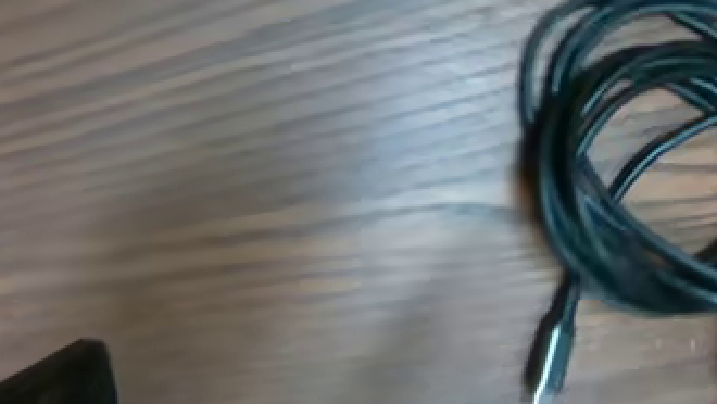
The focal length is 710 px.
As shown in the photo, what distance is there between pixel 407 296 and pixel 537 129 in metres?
0.072

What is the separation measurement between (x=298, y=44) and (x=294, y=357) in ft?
0.337

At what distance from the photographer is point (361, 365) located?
9.40 inches

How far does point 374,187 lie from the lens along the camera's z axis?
23.8cm

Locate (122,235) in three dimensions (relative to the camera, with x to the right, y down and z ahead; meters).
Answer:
(-0.074, 0.010, 0.235)

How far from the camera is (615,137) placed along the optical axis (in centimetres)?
24.1

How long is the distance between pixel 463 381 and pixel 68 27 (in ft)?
0.570

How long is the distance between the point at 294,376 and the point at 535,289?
0.279 feet

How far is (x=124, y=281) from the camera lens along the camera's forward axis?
0.772ft

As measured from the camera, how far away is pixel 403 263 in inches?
9.41

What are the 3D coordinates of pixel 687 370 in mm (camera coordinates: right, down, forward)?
(116, 60, 244)

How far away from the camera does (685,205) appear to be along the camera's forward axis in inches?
9.56

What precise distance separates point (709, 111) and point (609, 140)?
0.126 ft

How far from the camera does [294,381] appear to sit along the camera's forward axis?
23.8 centimetres

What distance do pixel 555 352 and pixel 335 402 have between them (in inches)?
2.94

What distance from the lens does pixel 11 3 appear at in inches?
9.15

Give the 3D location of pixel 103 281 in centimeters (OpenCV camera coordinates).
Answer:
(-8.0, 2.4, 23.5)

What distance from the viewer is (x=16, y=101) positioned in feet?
0.764
